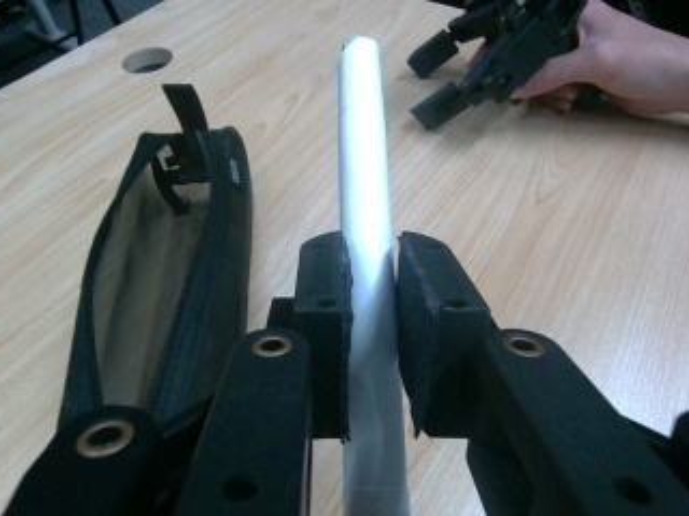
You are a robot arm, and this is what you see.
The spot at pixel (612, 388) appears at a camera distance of 24.6cm.
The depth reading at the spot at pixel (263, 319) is 27.2cm.
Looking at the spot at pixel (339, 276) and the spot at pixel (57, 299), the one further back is the spot at pixel (57, 299).
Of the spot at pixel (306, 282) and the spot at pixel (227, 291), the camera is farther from the spot at pixel (227, 291).
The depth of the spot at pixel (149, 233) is 30.1cm.
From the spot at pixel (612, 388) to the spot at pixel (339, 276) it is 22.0cm.
